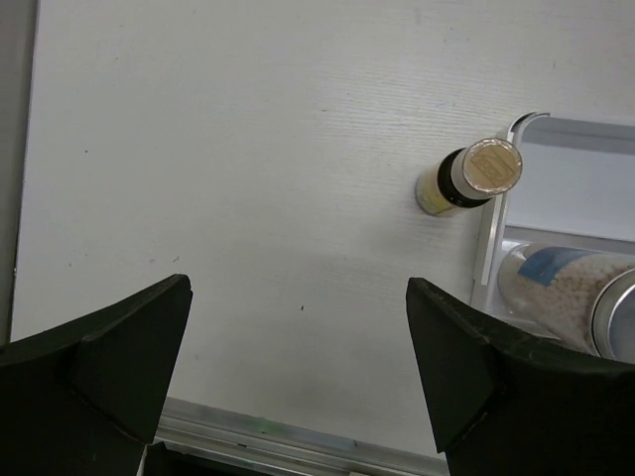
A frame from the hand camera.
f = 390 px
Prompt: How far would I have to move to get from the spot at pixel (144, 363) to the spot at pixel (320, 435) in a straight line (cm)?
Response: 30.3 cm.

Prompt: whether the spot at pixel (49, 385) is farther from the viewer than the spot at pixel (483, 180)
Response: No.

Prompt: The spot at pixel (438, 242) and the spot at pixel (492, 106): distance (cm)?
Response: 12.3 cm.

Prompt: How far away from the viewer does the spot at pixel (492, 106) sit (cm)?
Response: 32.5 cm.

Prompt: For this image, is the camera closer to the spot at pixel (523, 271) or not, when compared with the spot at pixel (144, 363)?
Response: No.

